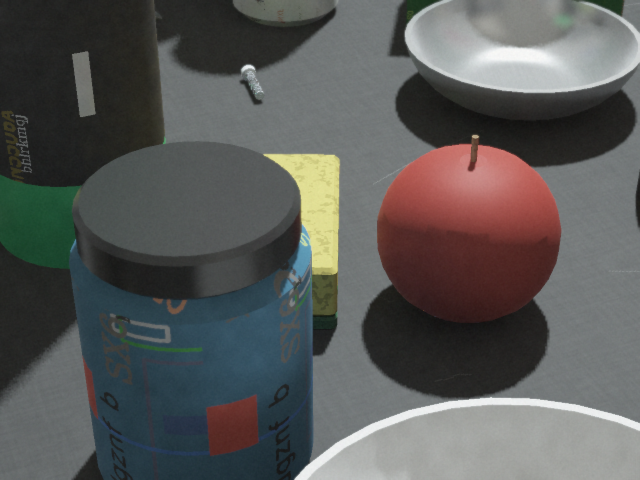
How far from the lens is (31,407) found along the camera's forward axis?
447 millimetres

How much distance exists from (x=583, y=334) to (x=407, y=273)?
0.076 m

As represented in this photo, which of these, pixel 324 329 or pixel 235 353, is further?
pixel 324 329

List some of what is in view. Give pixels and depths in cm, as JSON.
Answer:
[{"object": "jar", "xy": [195, 314], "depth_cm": 34.9}, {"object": "bowl", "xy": [523, 55], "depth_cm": 67.0}]

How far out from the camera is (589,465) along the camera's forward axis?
38.0cm

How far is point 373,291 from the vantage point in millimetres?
504

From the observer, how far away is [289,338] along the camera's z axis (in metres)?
0.372

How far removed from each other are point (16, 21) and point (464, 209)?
0.177 meters

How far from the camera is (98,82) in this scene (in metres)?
0.475

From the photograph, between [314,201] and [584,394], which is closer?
[584,394]

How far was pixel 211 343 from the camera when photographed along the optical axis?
0.354 m

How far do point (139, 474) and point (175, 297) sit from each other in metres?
0.072

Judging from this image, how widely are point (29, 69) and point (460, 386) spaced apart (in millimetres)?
199

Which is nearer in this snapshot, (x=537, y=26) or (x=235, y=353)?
(x=235, y=353)

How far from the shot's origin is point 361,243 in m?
0.532

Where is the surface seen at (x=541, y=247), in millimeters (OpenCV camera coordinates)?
(81, 3, 455)

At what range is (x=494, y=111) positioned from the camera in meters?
0.597

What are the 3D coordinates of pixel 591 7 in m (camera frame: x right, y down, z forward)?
(0.144, -0.123, 0.660)
